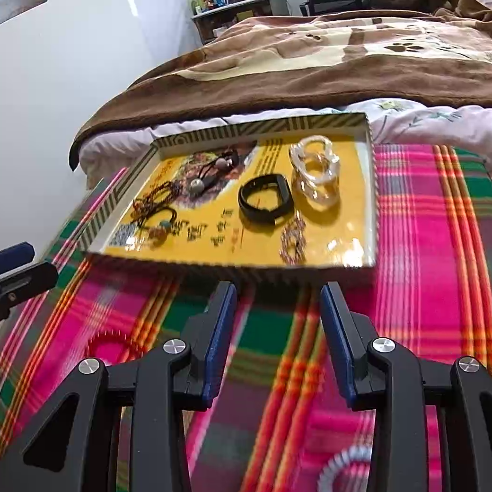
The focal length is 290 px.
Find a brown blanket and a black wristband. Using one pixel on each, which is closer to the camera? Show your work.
Brown blanket: pixel (476, 55), depth ≈ 69.0 cm
Black wristband: pixel (258, 215), depth ≈ 27.7 cm
Comparison: 27.7 < 69.0
Answer: black wristband
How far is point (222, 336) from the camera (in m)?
0.091
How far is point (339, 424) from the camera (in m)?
0.149
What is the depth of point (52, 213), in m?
1.158
